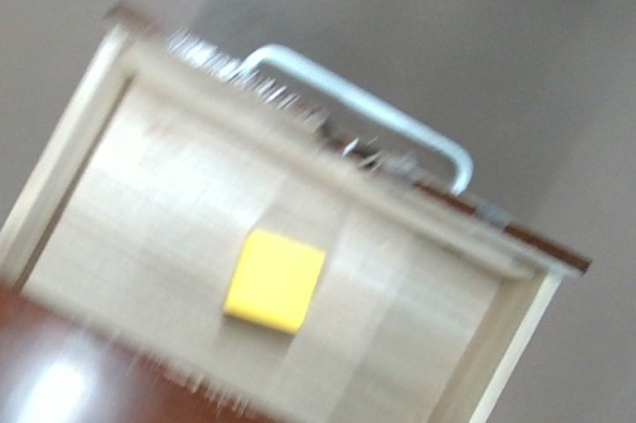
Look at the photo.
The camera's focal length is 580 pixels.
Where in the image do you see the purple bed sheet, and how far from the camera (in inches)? can't see any purple bed sheet
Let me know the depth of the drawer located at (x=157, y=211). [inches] approx. 15.8 in
